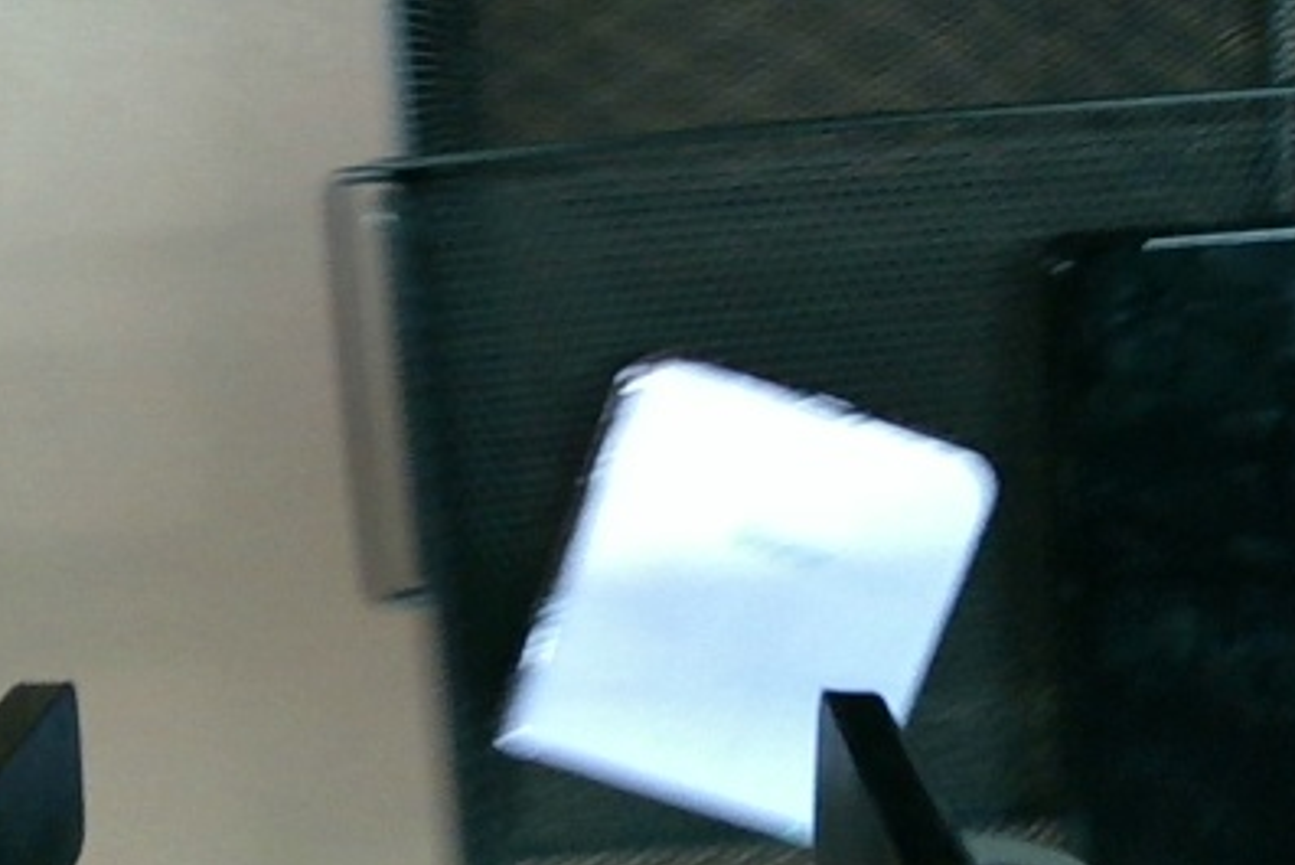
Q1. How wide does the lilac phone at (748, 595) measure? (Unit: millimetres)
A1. 75 mm

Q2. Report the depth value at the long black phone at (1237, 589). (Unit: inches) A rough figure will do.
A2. 10 in

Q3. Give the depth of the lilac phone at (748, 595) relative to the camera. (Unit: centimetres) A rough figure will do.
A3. 25 cm

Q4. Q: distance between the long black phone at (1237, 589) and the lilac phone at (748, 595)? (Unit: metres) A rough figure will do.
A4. 0.10 m

